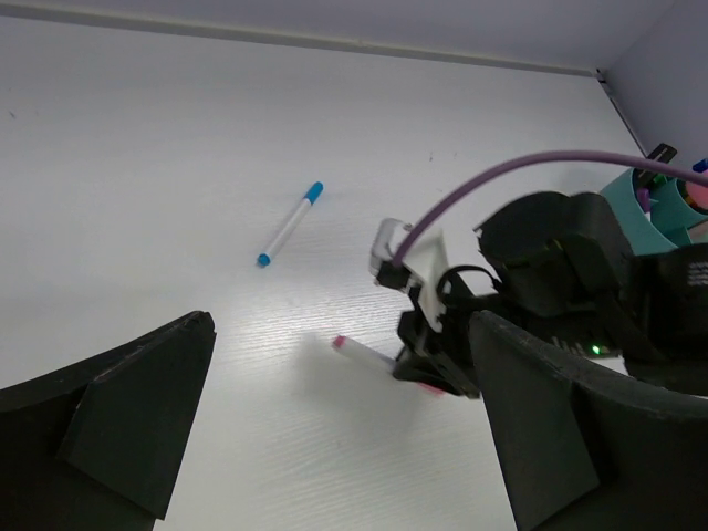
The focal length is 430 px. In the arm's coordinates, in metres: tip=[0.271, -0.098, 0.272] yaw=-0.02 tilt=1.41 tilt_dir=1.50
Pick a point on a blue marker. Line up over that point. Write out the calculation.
Blue marker: pixel (277, 243)
Going straight down, the gripper lands at: (255, 432)
Error right in the picture ~ 0.000 m
Error up in the picture ~ 0.178 m
Picture right, in the arm's axes = (cos(yaw), sin(yaw)) = (cos(-0.02), sin(-0.02)) = (1.000, -0.020)
Picture up, in the arm's axes = (-sin(yaw), cos(yaw)) = (0.020, 1.000)
Move = error right * picture right + error up * picture up = 0.000 * (1.000, -0.020) + 0.178 * (0.020, 1.000) = (0.004, 0.178) m
Goal = tip + move = (0.271, -0.098) + (0.004, 0.178) = (0.275, 0.080) m
Length of the move = sqrt(0.004**2 + 0.178**2) = 0.178 m
Already lined up (within 0.02 m)? 0.178 >= 0.02, so no
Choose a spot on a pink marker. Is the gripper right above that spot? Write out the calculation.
Pink marker: pixel (345, 345)
Going straight down, the gripper lands at: (255, 432)
Error right in the picture ~ 0.077 m
Error up in the picture ~ 0.085 m
Picture right, in the arm's axes = (cos(yaw), sin(yaw)) = (cos(-0.02), sin(-0.02)) = (1.000, -0.020)
Picture up, in the arm's axes = (-sin(yaw), cos(yaw)) = (0.020, 1.000)
Move = error right * picture right + error up * picture up = 0.077 * (1.000, -0.020) + 0.085 * (0.020, 1.000) = (0.079, 0.083) m
Goal = tip + move = (0.271, -0.098) + (0.079, 0.083) = (0.350, -0.015) m
Length of the move = sqrt(0.079**2 + 0.083**2) = 0.115 m
Lined up (within 0.02 m)? 0.115 >= 0.02, so no
